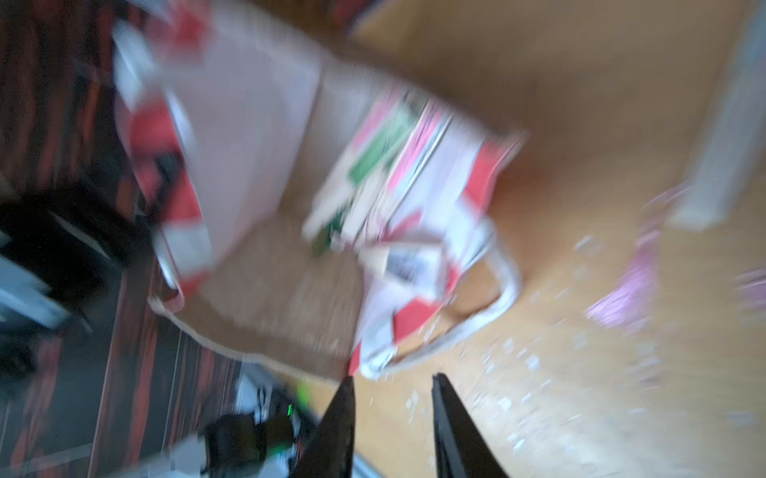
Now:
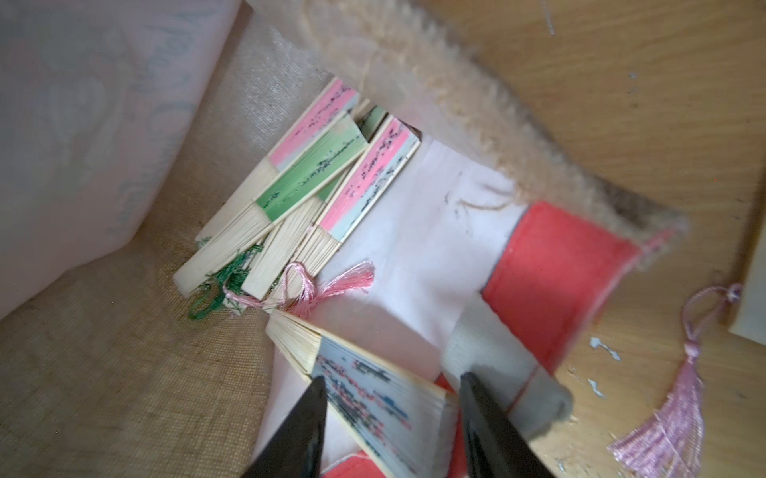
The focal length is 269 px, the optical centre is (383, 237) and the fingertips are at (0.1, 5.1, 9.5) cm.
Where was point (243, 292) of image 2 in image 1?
[342, 239]
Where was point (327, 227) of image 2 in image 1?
[391, 187]
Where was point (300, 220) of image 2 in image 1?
[373, 186]
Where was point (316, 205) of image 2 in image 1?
[383, 174]
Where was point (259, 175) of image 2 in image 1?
[344, 159]
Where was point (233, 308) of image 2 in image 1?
[336, 250]
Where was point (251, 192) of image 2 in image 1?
[341, 170]
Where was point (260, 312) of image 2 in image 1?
[352, 251]
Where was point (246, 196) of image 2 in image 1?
[338, 173]
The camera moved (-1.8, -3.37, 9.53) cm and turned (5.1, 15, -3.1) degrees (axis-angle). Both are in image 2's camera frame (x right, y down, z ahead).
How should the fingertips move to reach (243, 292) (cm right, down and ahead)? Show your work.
Same point in image 1: (342, 239)
Lens distortion: small, but non-square pixels can throw off triangulation
Depth by eye ≈ 25.3 cm
Right of the camera ≈ -13.2 cm
Down from the camera ≈ 4.9 cm
Offset = (right, down, depth) - fingertips = (-13.2, 4.9, 25.3) - (0.1, 5.1, 9.5) = (-13.3, -0.2, 15.8) cm
Between the fingers? no
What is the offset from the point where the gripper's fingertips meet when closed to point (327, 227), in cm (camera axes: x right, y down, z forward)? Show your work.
Same point in image 1: (391, 187)
Lens distortion: small, but non-square pixels can throw off triangulation
Depth by eye ≈ 22.2 cm
Right of the camera = (x - centre x) * depth / focal length = (327 - 383) * 22.2 / 269 = -4.6 cm
Down from the camera = (y - centre y) * depth / focal length = (227 - 237) * 22.2 / 269 = -0.8 cm
Offset = (right, down, depth) - fingertips = (-4.6, -0.8, 22.2) - (0.1, 5.1, 9.5) = (-4.7, -5.9, 12.7) cm
Between the fingers? no
